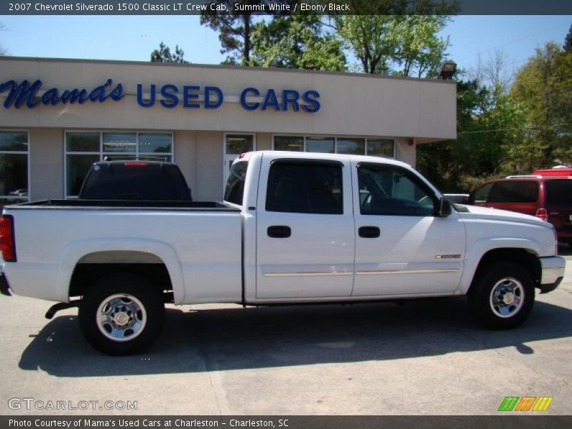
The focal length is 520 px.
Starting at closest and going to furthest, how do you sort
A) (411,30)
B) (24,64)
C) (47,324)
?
(47,324) < (24,64) < (411,30)

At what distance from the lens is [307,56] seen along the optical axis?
108 ft

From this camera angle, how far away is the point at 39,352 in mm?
5167

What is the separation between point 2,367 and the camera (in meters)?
4.74

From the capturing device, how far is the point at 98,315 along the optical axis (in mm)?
4864

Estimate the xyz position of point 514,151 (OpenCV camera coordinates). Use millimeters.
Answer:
(16952, -4631, 38465)

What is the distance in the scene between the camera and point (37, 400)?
4031 millimetres

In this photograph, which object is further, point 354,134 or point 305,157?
point 354,134

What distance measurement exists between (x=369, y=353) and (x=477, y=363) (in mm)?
1022

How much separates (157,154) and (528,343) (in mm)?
12544

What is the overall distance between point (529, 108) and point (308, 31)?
1989 cm

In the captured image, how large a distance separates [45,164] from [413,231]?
42.5ft

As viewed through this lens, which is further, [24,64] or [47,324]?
[24,64]

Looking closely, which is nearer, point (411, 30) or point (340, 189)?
point (340, 189)

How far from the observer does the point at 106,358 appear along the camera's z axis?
495 cm

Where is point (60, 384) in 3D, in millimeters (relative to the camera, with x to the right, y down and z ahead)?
(-1895, 1426, 4360)

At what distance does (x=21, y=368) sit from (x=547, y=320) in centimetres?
595

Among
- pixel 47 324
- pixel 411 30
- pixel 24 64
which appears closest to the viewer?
pixel 47 324

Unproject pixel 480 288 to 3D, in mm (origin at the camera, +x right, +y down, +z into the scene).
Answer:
(2164, 824, 5780)

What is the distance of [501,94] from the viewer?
133 ft

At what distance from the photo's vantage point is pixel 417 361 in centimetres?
501

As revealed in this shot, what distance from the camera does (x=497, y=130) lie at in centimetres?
3806

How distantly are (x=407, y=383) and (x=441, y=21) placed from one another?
35.9 meters
